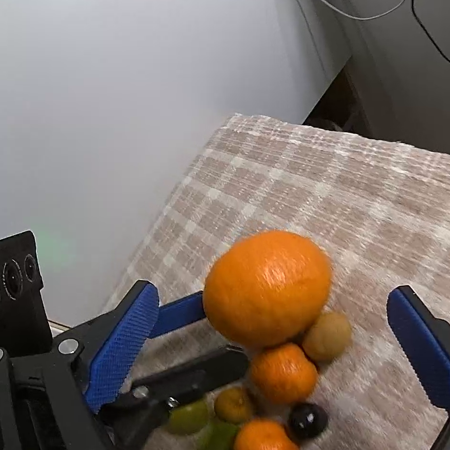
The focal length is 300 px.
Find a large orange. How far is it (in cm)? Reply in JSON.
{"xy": [266, 289], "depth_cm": 13.3}
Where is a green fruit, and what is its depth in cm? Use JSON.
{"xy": [189, 419], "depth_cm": 15.4}
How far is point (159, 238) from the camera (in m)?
0.28
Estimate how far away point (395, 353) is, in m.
0.14
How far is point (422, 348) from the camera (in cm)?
7.6
